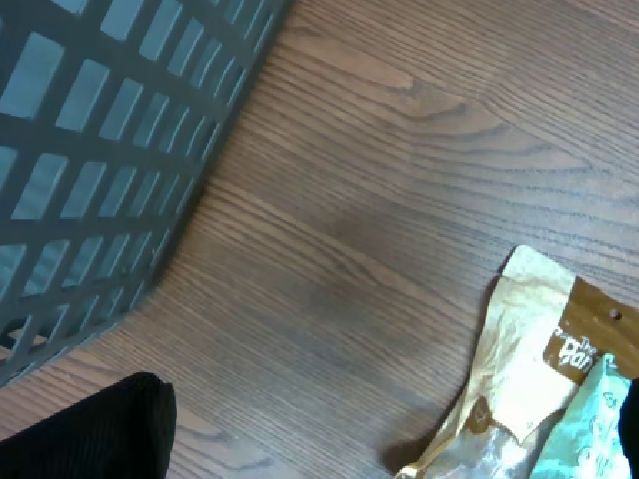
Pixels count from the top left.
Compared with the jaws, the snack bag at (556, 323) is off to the right.
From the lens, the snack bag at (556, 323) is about 289 mm away.
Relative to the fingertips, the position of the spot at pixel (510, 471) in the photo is lower.
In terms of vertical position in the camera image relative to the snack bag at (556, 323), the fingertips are further down.
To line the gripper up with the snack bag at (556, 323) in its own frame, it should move 105 mm to the right and 103 mm down.
